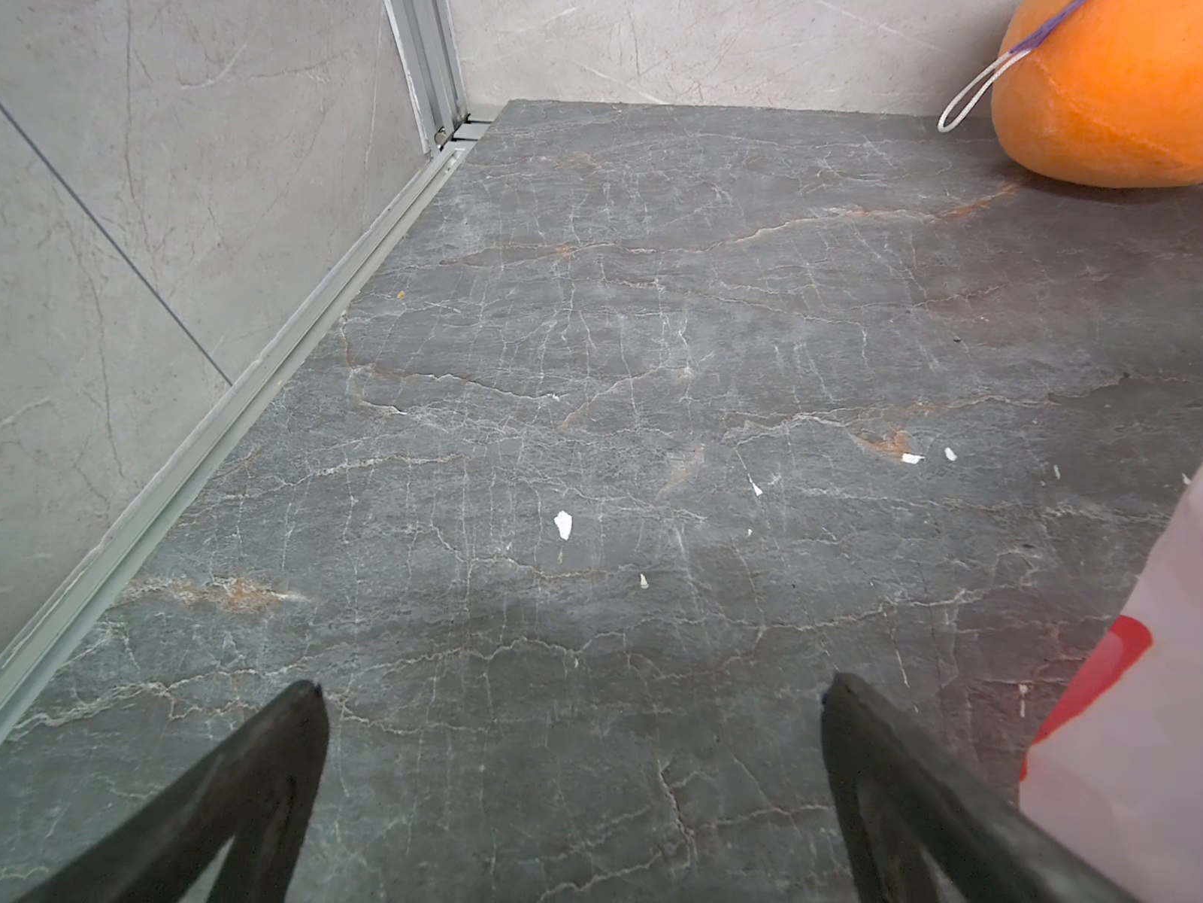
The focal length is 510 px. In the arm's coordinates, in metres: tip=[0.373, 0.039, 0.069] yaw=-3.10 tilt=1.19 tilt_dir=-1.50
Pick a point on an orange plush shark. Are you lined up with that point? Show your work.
Orange plush shark: pixel (1143, 92)
Spot straight below the gripper: (588, 776)
Error right in the picture ≈ 0.249 m
Error up in the picture ≈ 0.222 m
Picture right, in the arm's axes = (cos(yaw), sin(yaw)) = (cos(-3.10), sin(-3.10)) = (-0.999, -0.042)
Picture up, in the arm's axes = (-sin(yaw), cos(yaw)) = (0.042, -0.999)
Move = error right × picture right + error up × picture up = 0.249 × (-0.999, -0.042) + 0.222 × (0.042, -0.999) = (-0.239, -0.232) m
New position = tip + move = (0.373, 0.039) + (-0.239, -0.232) = (0.134, -0.193) m
Distance to move = √((-0.239)² + (-0.232)²) = 0.333 m
Lined up (within 0.02 m)? 0.333 ≥ 0.02, so no
